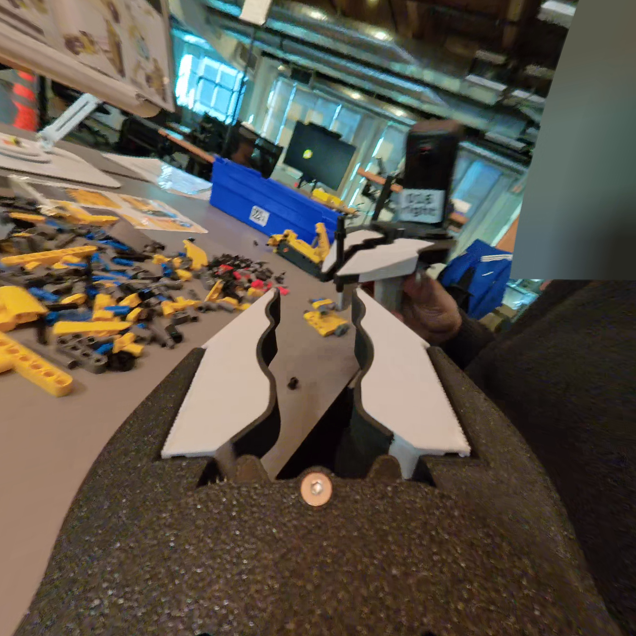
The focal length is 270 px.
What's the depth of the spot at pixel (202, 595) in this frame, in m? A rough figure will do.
The camera is 0.04 m from the spot at pixel (202, 595).

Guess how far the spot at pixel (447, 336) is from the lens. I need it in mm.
About 297 mm from the camera.

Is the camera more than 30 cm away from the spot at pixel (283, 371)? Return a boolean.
False

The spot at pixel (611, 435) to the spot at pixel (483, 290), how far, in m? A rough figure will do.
About 2.33 m apart.

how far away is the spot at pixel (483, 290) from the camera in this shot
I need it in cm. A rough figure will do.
213 cm from the camera.

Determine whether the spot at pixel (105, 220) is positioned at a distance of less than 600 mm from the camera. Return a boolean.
True

